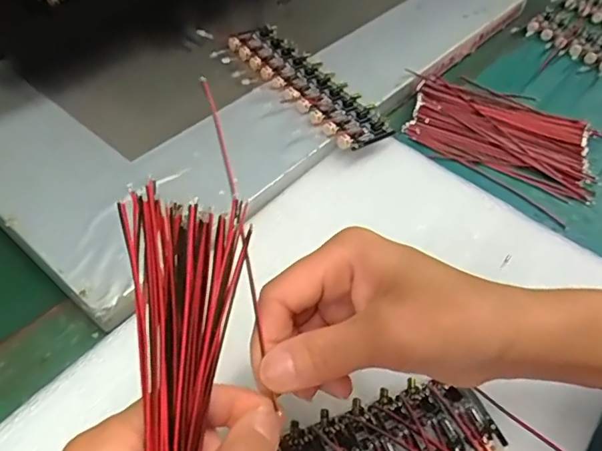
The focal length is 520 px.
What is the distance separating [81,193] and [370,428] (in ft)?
0.710

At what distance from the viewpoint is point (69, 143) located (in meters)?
0.348

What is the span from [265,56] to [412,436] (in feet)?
1.013

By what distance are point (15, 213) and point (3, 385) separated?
99 mm

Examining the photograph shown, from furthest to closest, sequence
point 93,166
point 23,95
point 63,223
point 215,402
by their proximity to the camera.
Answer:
point 23,95 → point 93,166 → point 63,223 → point 215,402

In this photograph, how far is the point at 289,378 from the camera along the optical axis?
0.612 ft

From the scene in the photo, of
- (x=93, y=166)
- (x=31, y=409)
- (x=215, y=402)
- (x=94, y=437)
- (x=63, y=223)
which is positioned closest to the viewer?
(x=94, y=437)

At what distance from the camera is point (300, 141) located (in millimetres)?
364

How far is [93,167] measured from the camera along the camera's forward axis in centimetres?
33.6

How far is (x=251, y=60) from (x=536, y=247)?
253 millimetres

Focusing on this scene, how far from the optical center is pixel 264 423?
0.586 feet

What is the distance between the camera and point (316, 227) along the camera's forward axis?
33.3 centimetres

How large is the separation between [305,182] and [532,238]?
0.499 ft

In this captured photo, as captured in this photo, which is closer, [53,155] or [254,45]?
[53,155]

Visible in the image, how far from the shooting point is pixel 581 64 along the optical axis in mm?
492

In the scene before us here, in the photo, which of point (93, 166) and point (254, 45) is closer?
point (93, 166)

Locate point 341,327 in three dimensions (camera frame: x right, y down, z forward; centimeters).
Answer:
(1.4, 3.6, 18.5)

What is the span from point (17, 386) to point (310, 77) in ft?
0.948

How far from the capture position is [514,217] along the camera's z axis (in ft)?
1.156

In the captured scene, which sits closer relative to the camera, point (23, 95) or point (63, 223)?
point (63, 223)

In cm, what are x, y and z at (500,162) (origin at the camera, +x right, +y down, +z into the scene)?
(15.3, -4.8, 40.1)

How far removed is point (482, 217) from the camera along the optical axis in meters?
0.347

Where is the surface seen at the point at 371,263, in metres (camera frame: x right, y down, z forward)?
(0.026, 0.014, 0.191)
